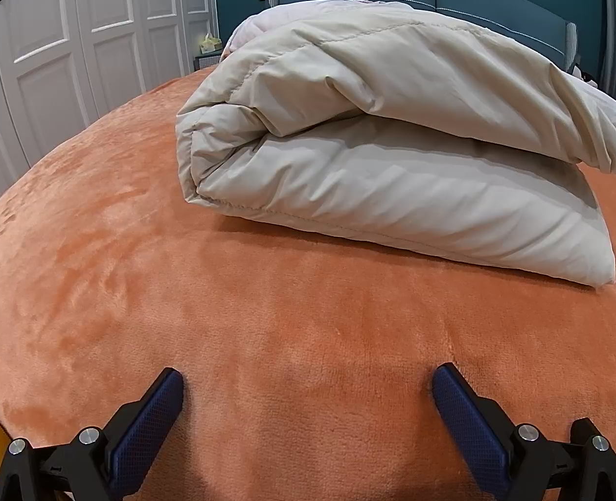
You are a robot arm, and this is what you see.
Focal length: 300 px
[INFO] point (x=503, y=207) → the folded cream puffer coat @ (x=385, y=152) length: 0.06m
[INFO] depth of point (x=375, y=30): 0.10m
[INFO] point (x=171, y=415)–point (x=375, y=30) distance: 0.17m
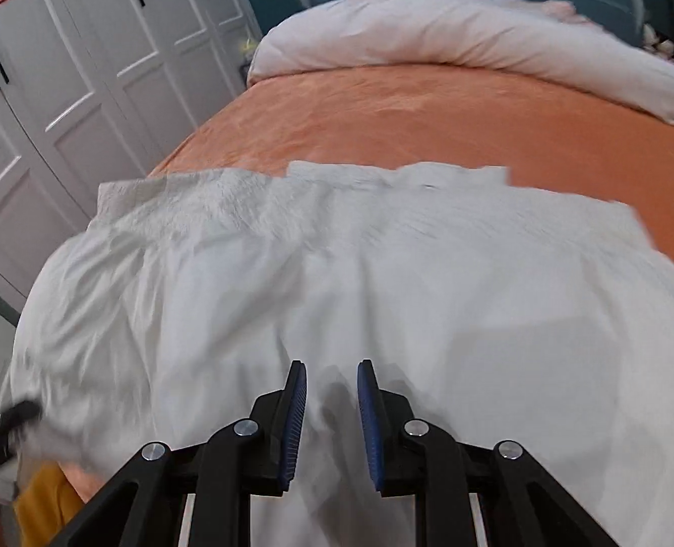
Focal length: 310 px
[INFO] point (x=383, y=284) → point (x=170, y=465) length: 0.13m
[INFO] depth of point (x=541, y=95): 0.48m
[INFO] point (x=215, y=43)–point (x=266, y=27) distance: 0.46m
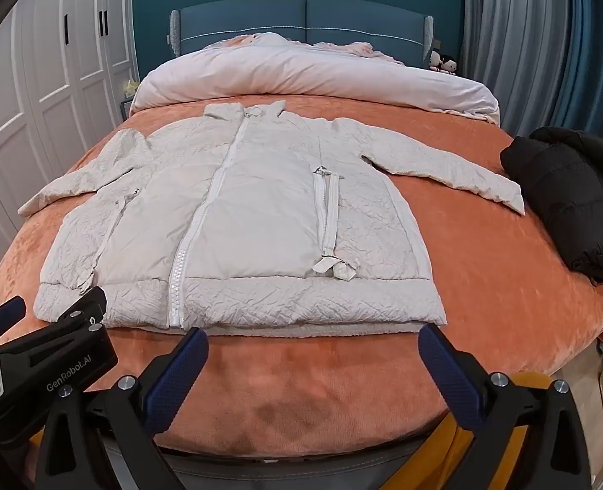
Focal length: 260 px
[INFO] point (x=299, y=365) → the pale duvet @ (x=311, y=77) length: 0.98m
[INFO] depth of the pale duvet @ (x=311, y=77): 0.84m
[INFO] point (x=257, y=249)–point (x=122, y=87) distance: 2.18m
